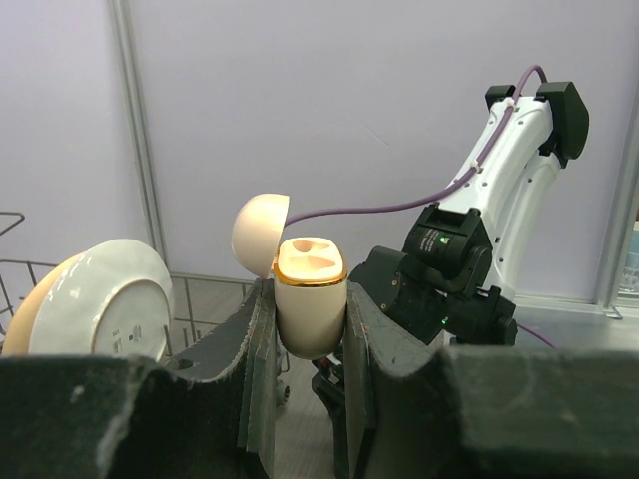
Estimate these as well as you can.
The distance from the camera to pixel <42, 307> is 35.1 cm.
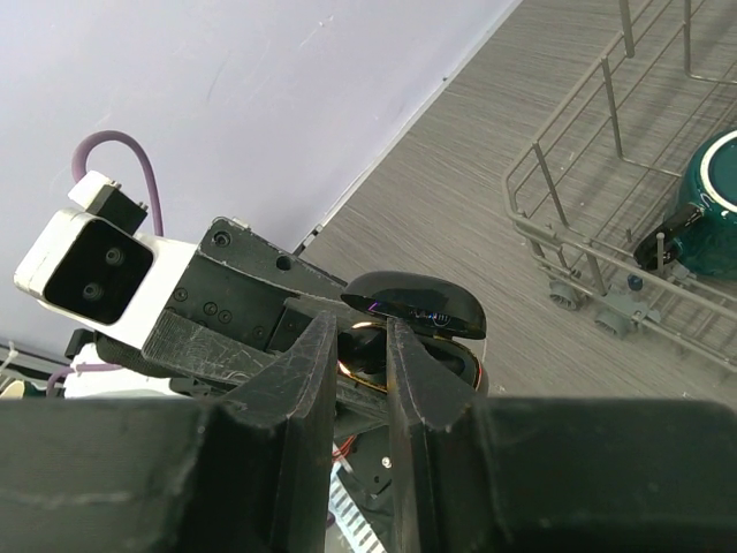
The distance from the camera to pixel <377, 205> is 62.6 cm.
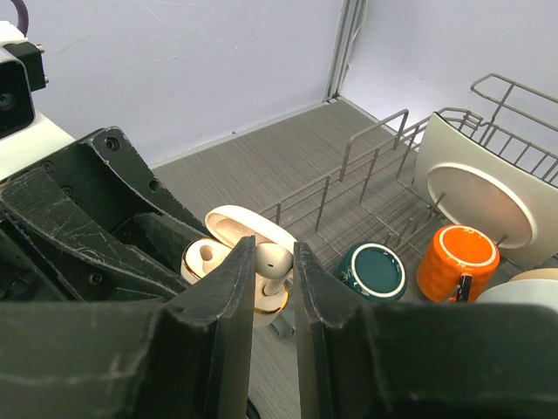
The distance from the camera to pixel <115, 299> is 18.3 cm.
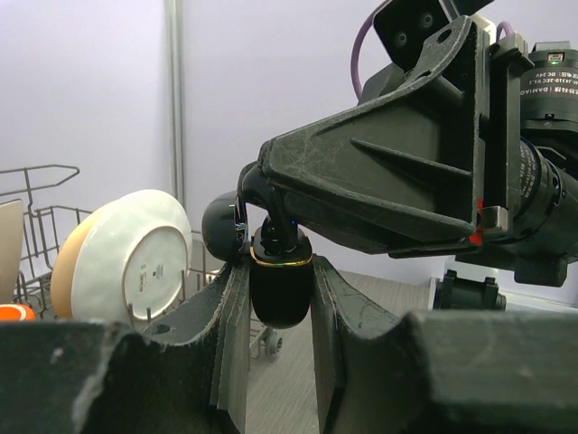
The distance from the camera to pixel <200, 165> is 100.7 cm.
